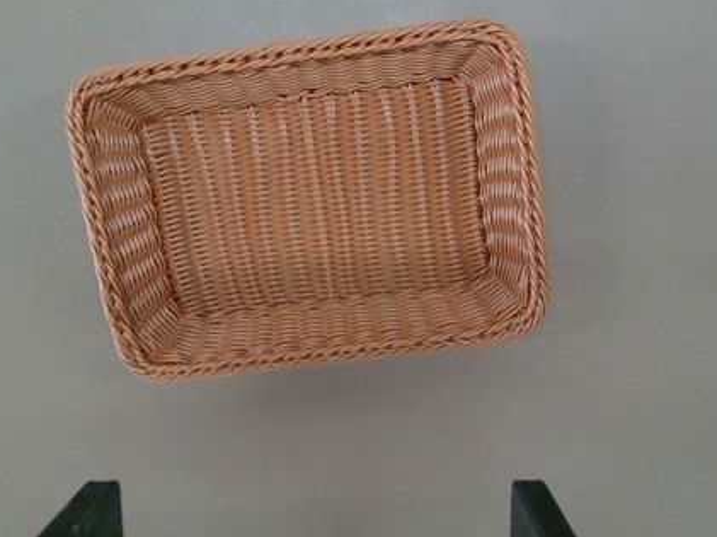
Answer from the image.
[request] In the gripper's camera frame: up or down to point at the brown basket at (x=317, y=200)? Reply in plain English.
[reply] Up, in the image.
[request] Must the jaws be moved left so they line up with the brown basket at (x=317, y=200)? Reply YES or NO.
[reply] YES
[request] Tell me how much farther the gripper must advance to line up with the brown basket at (x=317, y=200). I need it in cm. Reply in plain English.
[reply] The brown basket at (x=317, y=200) is 39.6 cm ahead.
